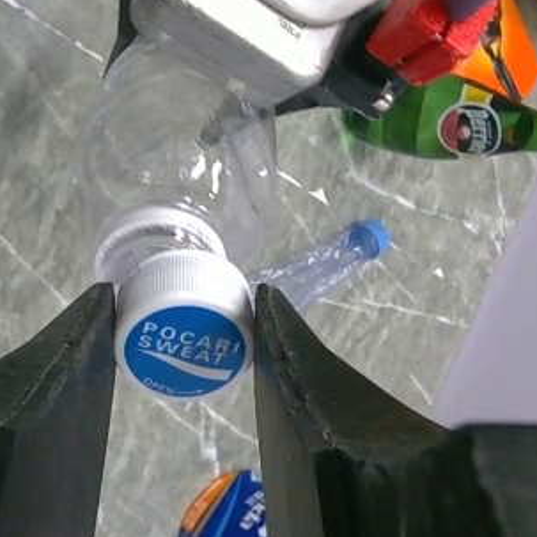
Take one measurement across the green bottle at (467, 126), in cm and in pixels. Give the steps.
True size ~ 5.1 cm
Endpoints: (467, 84), (467, 156)
Size in pixels = 156 - 84 = 72 px
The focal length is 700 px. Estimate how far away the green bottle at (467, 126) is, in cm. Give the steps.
Distance = focal length * true size / size in pixels = 700 * 5.1 / 72 = 49.6 cm
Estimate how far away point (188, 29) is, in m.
0.147
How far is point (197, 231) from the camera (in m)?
0.155
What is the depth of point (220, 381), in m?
0.141
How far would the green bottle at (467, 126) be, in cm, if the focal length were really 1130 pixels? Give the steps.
Distance = focal length * true size / size in pixels = 1130 * 5.1 / 72 = 80.0 cm
